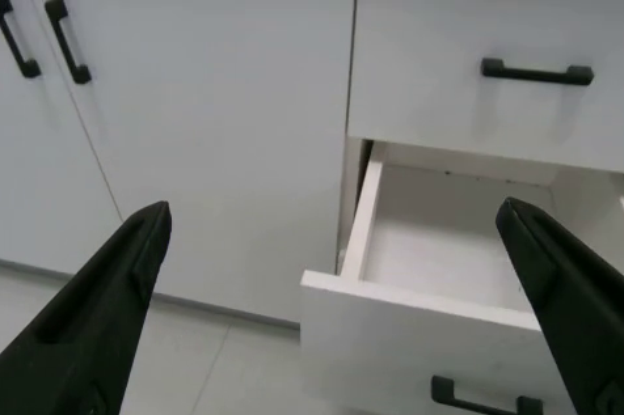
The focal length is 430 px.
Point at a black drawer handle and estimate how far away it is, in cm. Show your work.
Location: (577, 76)
Endpoints: (481, 66), (593, 77)
Apparent size = √((593 - 481)² + (77 - 66)²) = 113 px
True size ≈ 10.6 cm
Distance from the camera = focal length · true size / apparent size = 430 · 10.6 / 113 = 40.3 cm
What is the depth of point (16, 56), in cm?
55.0
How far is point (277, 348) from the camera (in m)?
0.905
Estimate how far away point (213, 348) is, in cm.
90.5
